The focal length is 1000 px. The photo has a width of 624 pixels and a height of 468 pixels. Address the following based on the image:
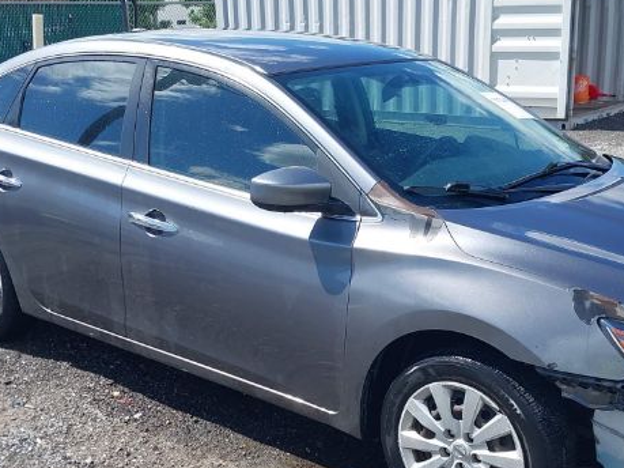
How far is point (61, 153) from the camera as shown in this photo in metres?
4.87

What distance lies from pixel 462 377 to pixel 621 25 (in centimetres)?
1157

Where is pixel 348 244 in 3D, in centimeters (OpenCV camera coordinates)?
(14, 4, 378)

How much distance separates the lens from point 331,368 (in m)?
3.88

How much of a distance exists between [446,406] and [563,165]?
4.74ft

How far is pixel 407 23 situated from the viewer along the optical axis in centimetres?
1346

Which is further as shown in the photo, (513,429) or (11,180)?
(11,180)

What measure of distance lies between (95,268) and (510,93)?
29.5 feet

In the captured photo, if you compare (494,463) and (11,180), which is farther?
(11,180)

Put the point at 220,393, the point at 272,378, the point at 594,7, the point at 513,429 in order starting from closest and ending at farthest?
the point at 513,429 < the point at 272,378 < the point at 220,393 < the point at 594,7

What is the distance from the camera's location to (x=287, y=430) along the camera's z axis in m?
4.61

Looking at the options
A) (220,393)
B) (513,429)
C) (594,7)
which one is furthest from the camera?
(594,7)

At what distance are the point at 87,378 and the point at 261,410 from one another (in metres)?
1.00

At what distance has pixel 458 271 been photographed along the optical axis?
353 cm

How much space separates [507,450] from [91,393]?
2.37m

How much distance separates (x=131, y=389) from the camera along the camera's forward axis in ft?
16.7

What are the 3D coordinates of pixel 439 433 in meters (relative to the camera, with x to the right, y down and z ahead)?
(0.47, 0.73, 3.62)

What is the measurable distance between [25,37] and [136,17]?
13.6 ft

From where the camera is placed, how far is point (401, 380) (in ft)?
12.1

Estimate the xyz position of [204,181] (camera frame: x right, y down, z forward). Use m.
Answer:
(-0.45, -0.22, 4.28)

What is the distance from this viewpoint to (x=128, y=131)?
464 cm

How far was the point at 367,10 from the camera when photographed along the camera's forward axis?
13.8 meters
